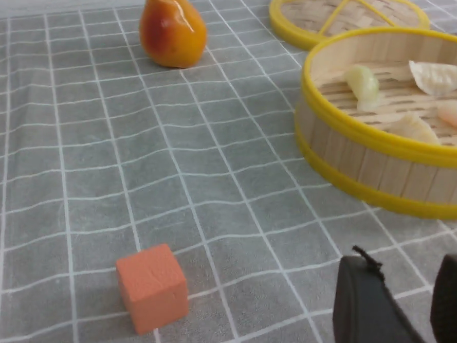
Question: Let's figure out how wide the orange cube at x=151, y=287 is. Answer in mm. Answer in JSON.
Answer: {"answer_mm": 39}

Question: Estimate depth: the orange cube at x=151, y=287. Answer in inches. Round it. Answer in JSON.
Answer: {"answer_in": 11}

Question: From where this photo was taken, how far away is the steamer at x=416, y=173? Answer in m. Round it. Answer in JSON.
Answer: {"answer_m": 0.35}

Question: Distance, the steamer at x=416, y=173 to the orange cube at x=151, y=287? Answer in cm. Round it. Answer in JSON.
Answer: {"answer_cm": 22}

